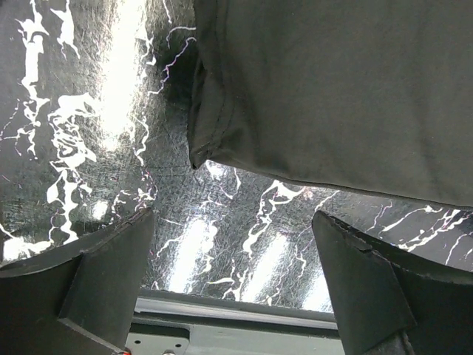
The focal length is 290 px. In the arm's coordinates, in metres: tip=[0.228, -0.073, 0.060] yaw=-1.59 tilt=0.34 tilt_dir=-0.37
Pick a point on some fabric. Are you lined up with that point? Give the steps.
Fabric: pixel (338, 94)
Spot straight below the gripper: (225, 167)
Error right in the image: about 0.069 m
Error up in the image: about 0.048 m
Image right, in the arm's axes = (cos(yaw), sin(yaw)) = (cos(-1.59), sin(-1.59)) = (-0.019, -1.000)
Image up, in the arm's axes = (-sin(yaw), cos(yaw)) = (1.000, -0.019)
Move = error right * image right + error up * image up = 0.069 * (-0.019, -1.000) + 0.048 * (1.000, -0.019) = (0.047, -0.070) m
Target = tip + move = (0.228, -0.073) + (0.047, -0.070) = (0.275, -0.143) m
Distance to move = sqrt(0.047^2 + (-0.070)^2) = 0.084 m
Lined up (within 0.02 m)? 0.084 >= 0.02, so no
